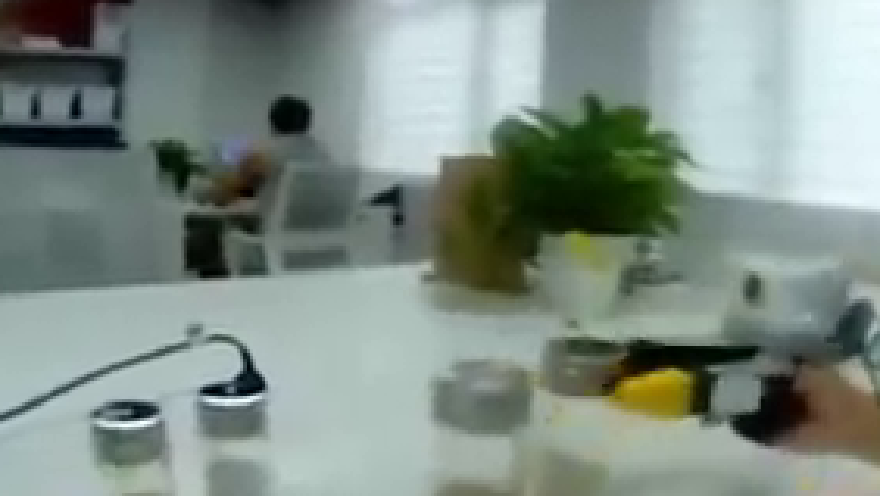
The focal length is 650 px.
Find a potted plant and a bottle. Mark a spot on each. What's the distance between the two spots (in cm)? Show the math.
Potted plant: pixel (594, 182), depth ≈ 105.7 cm
Bottle: pixel (482, 400), depth ≈ 31.8 cm
Difference across the image ≈ 25.0 cm
Depth difference = 105.7 - 31.8 = 73.9 cm
Straight-line distance = √(difference across the image² + depth difference²) = √(25.0² + 73.9²) = 78.0 cm
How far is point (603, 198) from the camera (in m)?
1.066
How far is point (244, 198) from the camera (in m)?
3.024
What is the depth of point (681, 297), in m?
1.263
